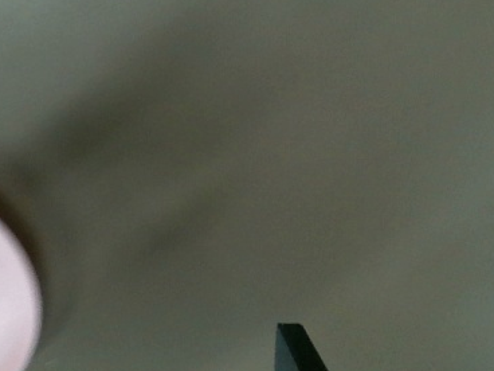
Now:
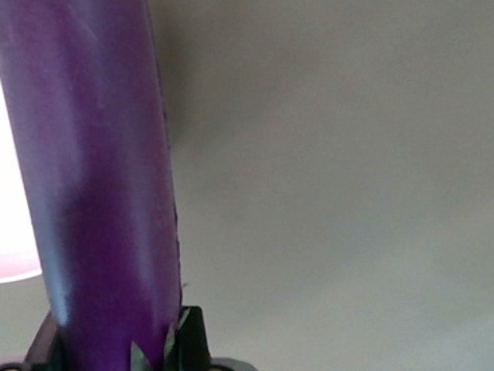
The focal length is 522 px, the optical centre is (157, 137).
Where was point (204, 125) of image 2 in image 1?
[92, 297]
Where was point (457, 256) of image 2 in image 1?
out of view
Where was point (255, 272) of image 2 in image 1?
out of view
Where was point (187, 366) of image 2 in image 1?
on the gripper
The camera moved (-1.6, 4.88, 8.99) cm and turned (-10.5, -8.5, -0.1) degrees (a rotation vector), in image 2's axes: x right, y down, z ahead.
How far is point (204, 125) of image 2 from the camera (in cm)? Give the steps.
Same point in image 1: (92, 297)
Lens distortion: small
Without the rotation = (92, 297) rotated by (10.5, 8.5, 0.1) degrees = (171, 196)
Parallax in y = 196 - 125 = 71 px
Pixels from centre = 196 - 137 = 59 px
Depth = (focal length * move down - pixels from centre * move ahead) / parallax = (522 * 4.88 - 59 * 8.99) / 71 = (2547.36 - 530.41) / 71 = 2016.95 / 71 = 28.4 cm
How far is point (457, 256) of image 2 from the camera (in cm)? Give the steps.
Same point in image 1: out of view, so can't triangulate
Depth by eye ≈ 32.6 cm
